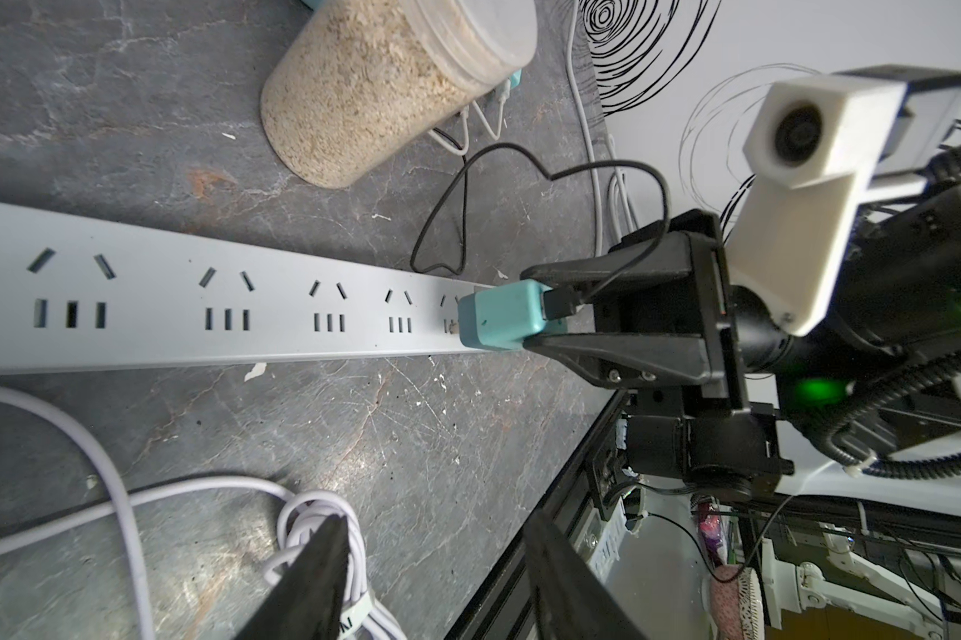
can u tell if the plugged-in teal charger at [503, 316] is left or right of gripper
Right for the plugged-in teal charger at [503, 316].
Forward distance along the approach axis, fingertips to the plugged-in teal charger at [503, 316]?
Approximately 11.4 centimetres.
